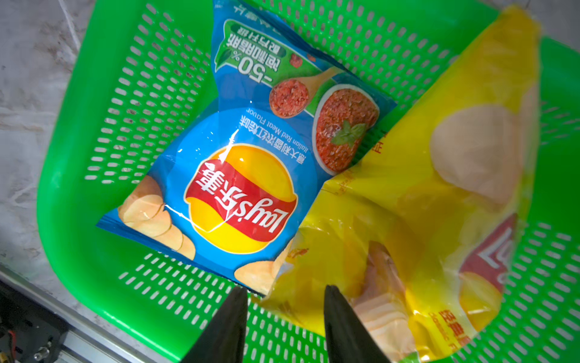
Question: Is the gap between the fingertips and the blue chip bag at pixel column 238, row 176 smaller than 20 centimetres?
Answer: yes

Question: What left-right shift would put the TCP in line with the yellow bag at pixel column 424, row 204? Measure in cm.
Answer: Best guess: 8.1 centimetres right.

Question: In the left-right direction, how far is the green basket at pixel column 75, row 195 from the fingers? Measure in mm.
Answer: Should be 153 millimetres left.

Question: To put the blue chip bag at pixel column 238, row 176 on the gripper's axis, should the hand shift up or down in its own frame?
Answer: The gripper should go up.

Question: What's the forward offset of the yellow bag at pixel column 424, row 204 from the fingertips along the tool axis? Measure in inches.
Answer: Approximately 1.6 inches.

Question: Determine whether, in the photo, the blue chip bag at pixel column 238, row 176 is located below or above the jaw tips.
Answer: The blue chip bag at pixel column 238, row 176 appears above the jaw tips in the photo.

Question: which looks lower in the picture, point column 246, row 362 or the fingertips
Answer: In the picture, point column 246, row 362 appears lower than the fingertips.

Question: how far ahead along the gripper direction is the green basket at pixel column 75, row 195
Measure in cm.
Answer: About 6.3 centimetres along the axis.

